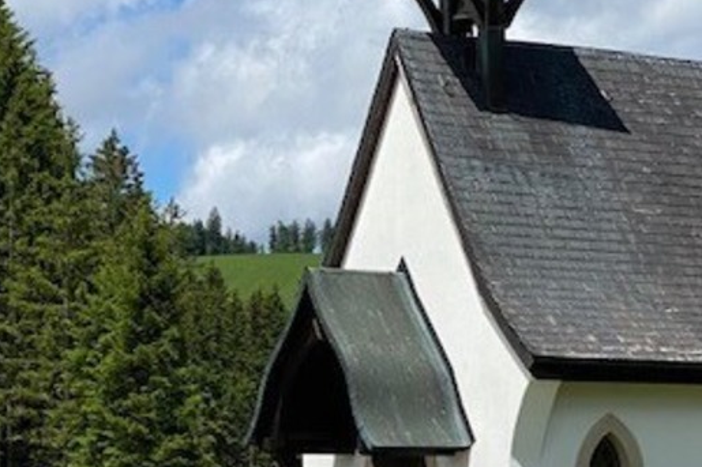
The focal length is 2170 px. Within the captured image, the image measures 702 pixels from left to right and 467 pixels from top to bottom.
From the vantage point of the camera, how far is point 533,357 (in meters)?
21.3

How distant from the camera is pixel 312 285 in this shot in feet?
76.0

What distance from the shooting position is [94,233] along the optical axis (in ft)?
205

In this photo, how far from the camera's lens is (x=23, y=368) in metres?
59.1

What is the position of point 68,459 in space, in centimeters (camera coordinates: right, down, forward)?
(-735, 590, 5680)

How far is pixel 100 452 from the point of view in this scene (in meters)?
55.4

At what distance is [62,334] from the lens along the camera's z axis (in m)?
58.6

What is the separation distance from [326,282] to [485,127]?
2449 millimetres

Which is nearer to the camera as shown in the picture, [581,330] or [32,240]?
[581,330]

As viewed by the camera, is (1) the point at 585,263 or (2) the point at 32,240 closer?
(1) the point at 585,263

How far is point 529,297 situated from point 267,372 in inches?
129

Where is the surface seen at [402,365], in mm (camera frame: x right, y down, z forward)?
(539, 1375, 22592)

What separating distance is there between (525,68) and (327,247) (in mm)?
3354

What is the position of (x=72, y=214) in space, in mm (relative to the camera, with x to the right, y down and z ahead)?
(-7745, -531, 60768)

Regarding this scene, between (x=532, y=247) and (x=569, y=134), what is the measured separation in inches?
79.4

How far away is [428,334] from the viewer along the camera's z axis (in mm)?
23135

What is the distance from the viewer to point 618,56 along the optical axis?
25545 mm

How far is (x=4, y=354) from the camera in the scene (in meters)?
59.8

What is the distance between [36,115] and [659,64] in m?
41.9

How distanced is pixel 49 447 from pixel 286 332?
37196 mm
